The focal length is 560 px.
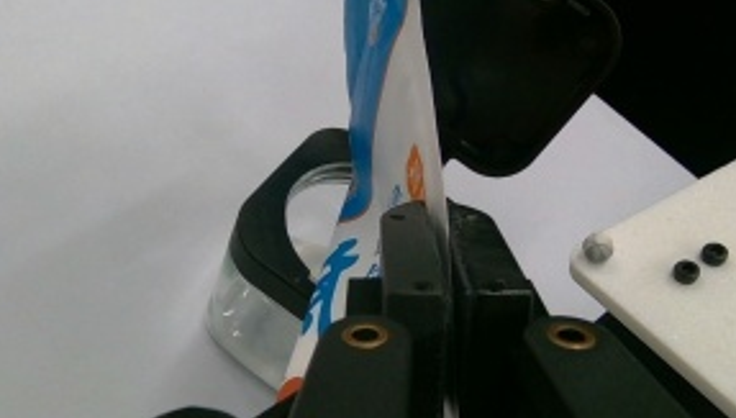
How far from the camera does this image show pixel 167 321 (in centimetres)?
23.1

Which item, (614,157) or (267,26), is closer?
(267,26)

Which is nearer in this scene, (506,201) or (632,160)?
(506,201)

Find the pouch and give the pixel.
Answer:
[380,126]

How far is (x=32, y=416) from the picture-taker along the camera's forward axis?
19.4 centimetres

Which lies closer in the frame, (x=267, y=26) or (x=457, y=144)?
(x=457, y=144)

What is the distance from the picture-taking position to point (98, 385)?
0.207 metres

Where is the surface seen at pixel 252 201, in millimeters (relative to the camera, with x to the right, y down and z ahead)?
(-37, -2, 182)

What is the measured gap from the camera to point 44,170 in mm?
250

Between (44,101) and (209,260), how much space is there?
0.114 m

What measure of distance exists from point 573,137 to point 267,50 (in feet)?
0.764

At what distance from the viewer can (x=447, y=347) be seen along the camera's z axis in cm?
8.5

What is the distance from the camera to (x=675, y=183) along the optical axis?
0.438 meters

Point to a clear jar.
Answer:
(260, 293)

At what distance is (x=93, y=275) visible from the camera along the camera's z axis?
231mm

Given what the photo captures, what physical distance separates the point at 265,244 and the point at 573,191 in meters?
0.274

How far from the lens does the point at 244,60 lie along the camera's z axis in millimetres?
339

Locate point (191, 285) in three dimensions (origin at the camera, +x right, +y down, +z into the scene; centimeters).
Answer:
(-7.8, 3.4, 24.4)

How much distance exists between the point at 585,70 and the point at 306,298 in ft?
0.389
